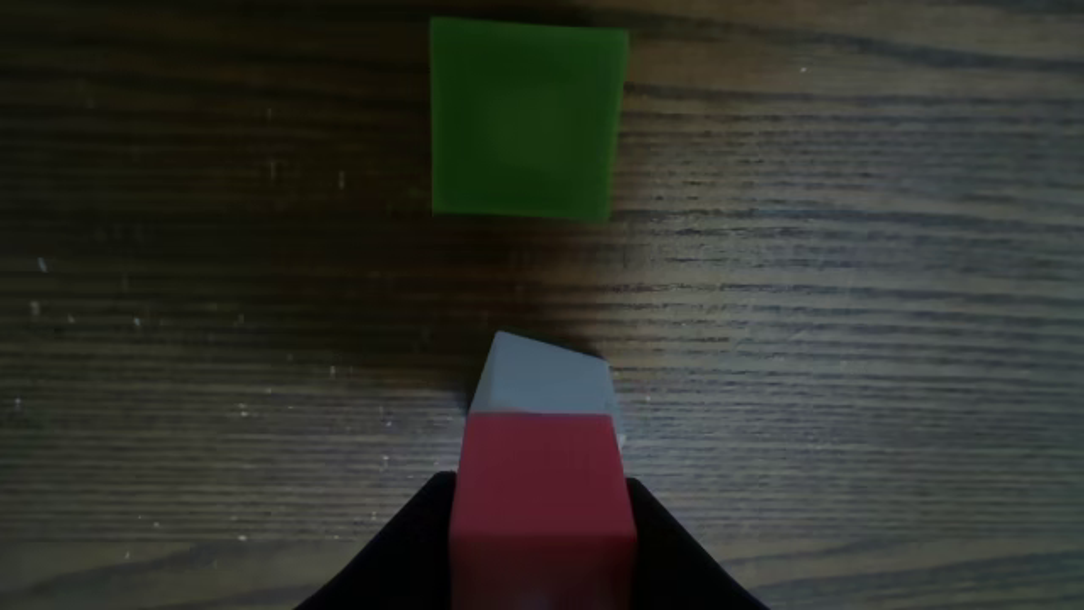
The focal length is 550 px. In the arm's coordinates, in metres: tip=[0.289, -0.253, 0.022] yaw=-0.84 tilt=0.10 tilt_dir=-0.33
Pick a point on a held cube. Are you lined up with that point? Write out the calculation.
Held cube: at (542, 480)
Where the gripper would land: (527, 404)
Gap right in the image ~ 0.001 m
Gap up in the image ~ 0.015 m, ignoring height (the point only appears below the landing spot because of the viewpoint)
Image right, in the arm's axes = (cos(yaw), sin(yaw)) = (cos(-0.84), sin(-0.84)) = (0.667, -0.745)
Image up, in the arm's axes = (-sin(yaw), cos(yaw)) = (0.745, 0.667)
Move = gap right * image right + gap up * image up = 0.001 * (0.667, -0.745) + 0.015 * (0.745, 0.667) = (0.012, 0.009) m
New position = tip + move = (0.289, -0.253) + (0.012, 0.009) = (0.301, -0.244) m
Length of the move = sqrt(0.012**2 + 0.009**2) = 0.015 m
Lined up (within 0.02 m)? 0.015 < 0.02, so yes
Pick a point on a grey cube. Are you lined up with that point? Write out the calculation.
Grey cube: at (546, 382)
Where the gripper would land: (527, 404)
Gap right in the image ~ 0.003 m
Gap up in the image ~ 0.014 m
Image right, in the arm's axes = (cos(yaw), sin(yaw)) = (cos(-0.84), sin(-0.84)) = (0.667, -0.745)
Image up, in the arm's axes = (-sin(yaw), cos(yaw)) = (0.745, 0.667)
Move = gap right * image right + gap up * image up = 0.003 * (0.667, -0.745) + 0.014 * (0.745, 0.667) = (0.012, 0.007) m
New position = tip + move = (0.289, -0.253) + (0.012, 0.007) = (0.301, -0.246) m
Length of the move = sqrt(0.012**2 + 0.007**2) = 0.014 m
Lined up (within 0.02 m)? 0.014 < 0.02, so yes
